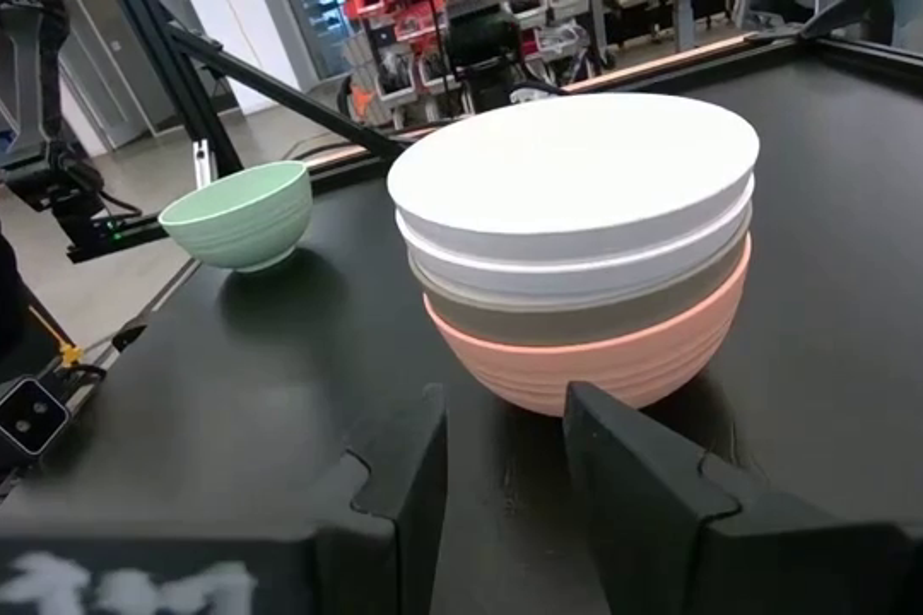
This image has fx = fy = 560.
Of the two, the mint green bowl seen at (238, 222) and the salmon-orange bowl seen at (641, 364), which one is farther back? the mint green bowl
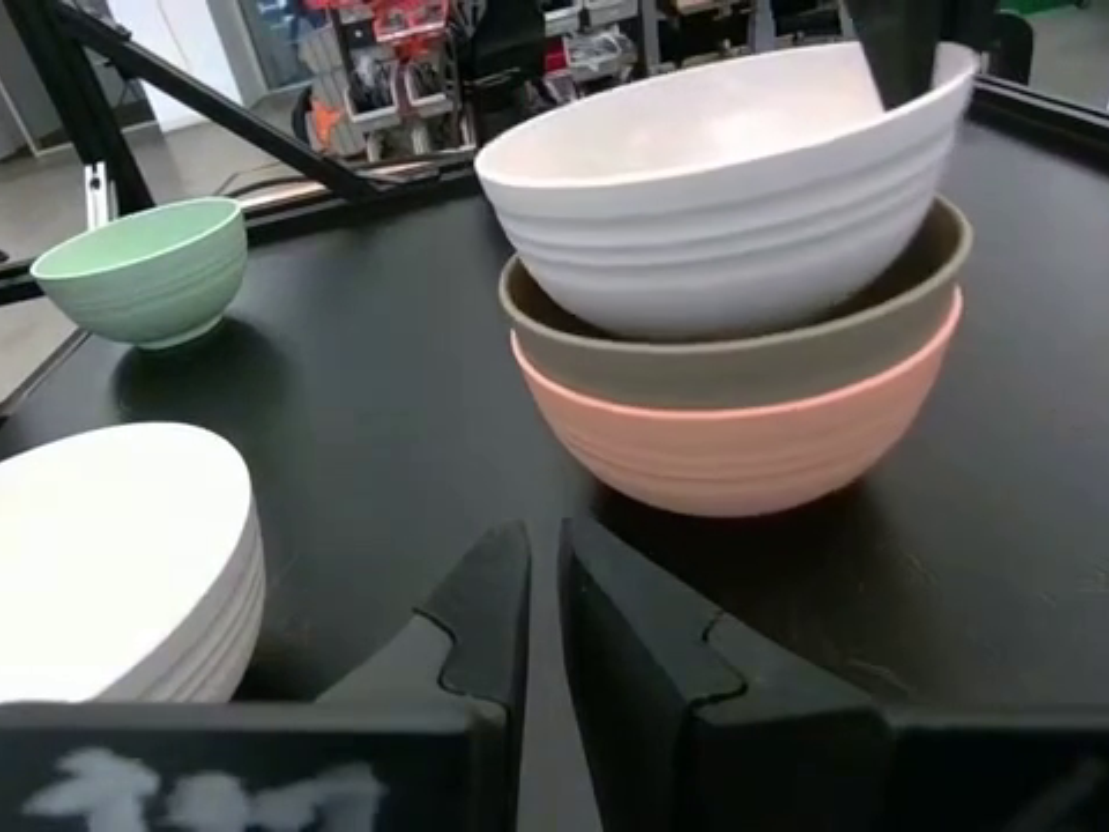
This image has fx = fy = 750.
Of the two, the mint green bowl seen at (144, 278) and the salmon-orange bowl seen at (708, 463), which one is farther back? the mint green bowl
